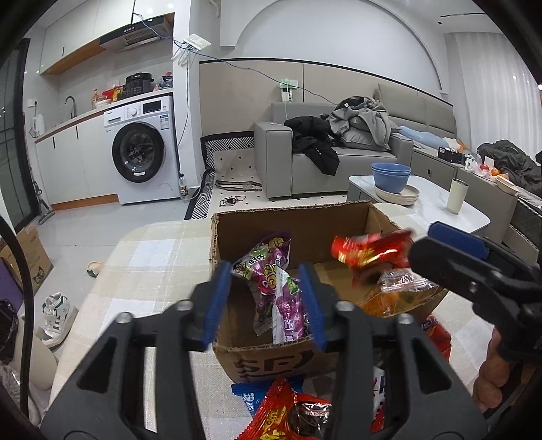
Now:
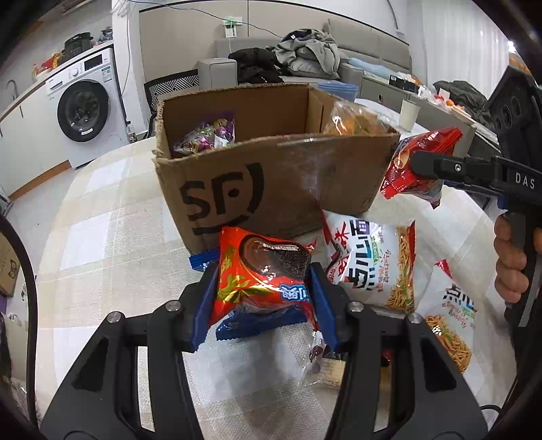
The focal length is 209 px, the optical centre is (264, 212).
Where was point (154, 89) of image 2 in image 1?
[210, 145]
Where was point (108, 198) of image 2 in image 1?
[153, 285]
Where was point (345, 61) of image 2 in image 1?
[396, 130]
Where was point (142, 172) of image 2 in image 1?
[189, 265]
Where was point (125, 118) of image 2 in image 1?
[178, 170]
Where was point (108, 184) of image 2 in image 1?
[154, 266]
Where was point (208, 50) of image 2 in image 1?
[264, 113]
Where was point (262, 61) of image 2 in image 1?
[317, 131]
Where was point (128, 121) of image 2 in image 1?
[181, 173]
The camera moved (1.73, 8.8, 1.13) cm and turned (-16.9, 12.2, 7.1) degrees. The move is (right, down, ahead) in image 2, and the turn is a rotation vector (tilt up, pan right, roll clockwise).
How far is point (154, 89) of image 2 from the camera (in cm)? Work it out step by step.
Match in image 1: (210, 145)
Lens distortion: too large to triangulate
Depth: about 187.2 cm
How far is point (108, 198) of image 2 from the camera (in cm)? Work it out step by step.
Match in image 1: (153, 285)
Lens distortion: too large to triangulate
Depth: about 28.2 cm
